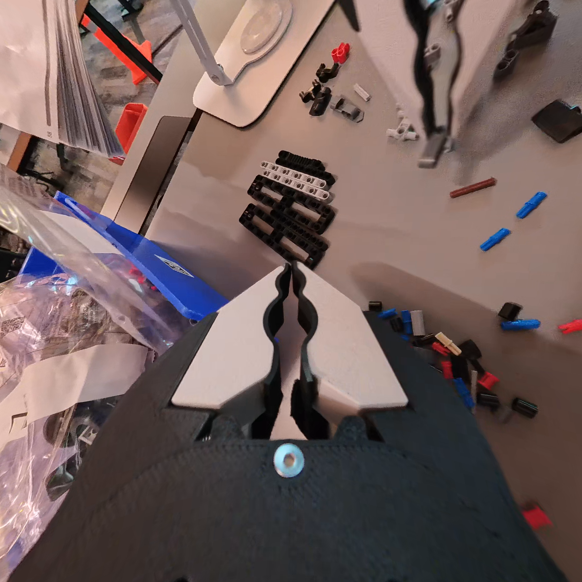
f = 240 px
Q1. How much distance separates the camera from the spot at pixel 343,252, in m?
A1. 0.201

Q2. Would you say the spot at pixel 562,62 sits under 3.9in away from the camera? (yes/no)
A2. No

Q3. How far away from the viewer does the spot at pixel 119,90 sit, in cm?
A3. 271.2

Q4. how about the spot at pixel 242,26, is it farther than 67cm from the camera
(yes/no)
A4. No

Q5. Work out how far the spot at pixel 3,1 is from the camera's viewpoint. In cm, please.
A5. 15.1

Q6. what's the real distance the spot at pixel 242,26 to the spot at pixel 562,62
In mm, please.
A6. 368

